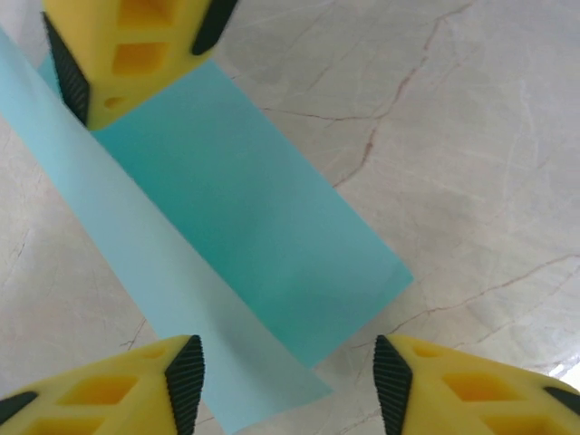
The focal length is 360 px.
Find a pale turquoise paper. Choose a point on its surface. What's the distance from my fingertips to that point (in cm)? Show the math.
Where the fingertips would meet: at (287, 353), depth ≈ 9.3 cm
Pale turquoise paper: at (246, 199), depth ≈ 13.5 cm
Forward = object depth - fingertip depth = 13.5 - 9.3 = 4.2 cm
Right of the fingertips ≈ -1.5 cm
Down from the fingertips ≈ -4.2 cm
Total distance = sqrt(forward^2 + right^2 + down^2) = sqrt(4.2^2 + (-1.5)^2 + (-4.2)^2) = 6.1 cm
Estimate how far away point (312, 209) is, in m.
0.127
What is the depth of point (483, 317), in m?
0.108
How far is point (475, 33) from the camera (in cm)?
11.0
